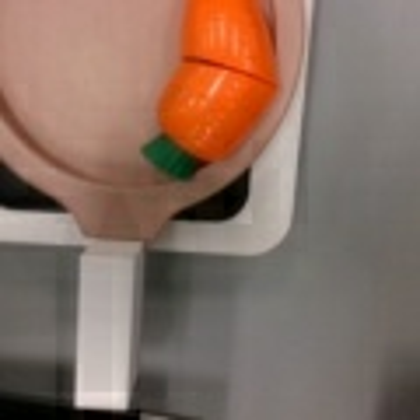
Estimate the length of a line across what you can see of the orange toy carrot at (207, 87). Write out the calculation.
Actual size ≈ 3.4 cm
Opposite edges: (174, 77), (268, 106)
Size in pixels = √((268 − 174)² + (106 − 77)²) = 98 px
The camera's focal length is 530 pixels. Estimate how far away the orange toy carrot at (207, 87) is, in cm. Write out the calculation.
Depth = focal length × actual size / size in pixels = 530 × 3.4 / 98 = 18.4 cm
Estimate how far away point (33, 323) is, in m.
0.273
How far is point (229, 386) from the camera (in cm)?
28.0
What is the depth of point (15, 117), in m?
0.214
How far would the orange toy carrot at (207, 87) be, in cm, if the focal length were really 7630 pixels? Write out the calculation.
Depth = focal length × actual size / size in pixels = 7630 × 3.4 / 98 = 264.7 cm
